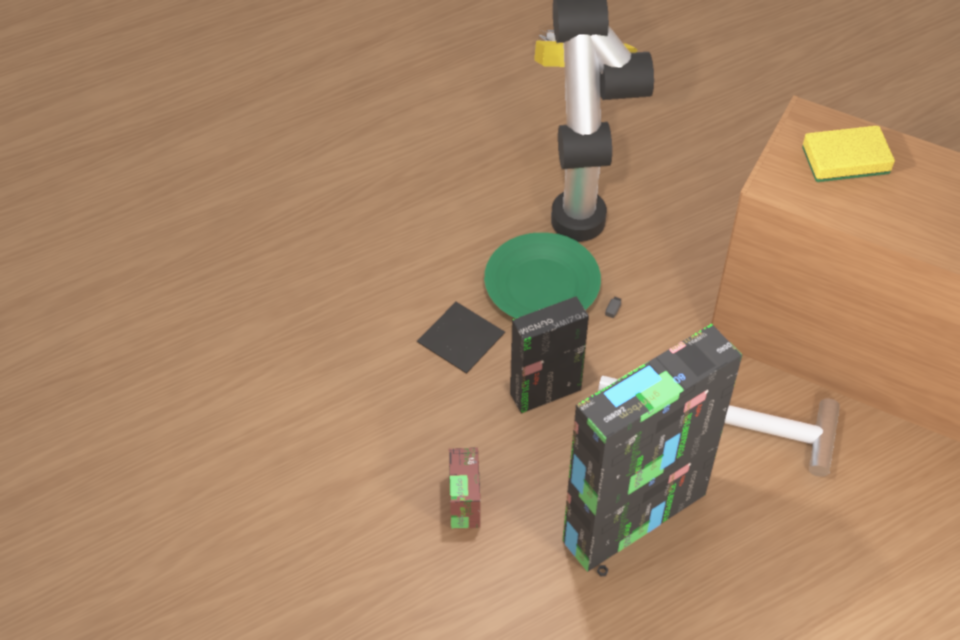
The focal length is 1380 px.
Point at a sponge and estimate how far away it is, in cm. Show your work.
Location: (848, 154)
Opposite edges: (806, 158), (889, 149)
Size in the image = sqrt((889 - 806)**2 + (158 - 149)**2) = 83 px
Real size ~ 10.4 cm
Distance = focal length * real size / size in the image = 1380 * 10.4 / 83 = 172.9 cm
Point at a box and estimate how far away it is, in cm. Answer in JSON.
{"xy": [548, 354], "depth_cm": 181.0}
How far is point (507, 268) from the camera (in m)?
2.041
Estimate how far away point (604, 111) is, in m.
2.247
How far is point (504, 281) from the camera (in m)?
2.028
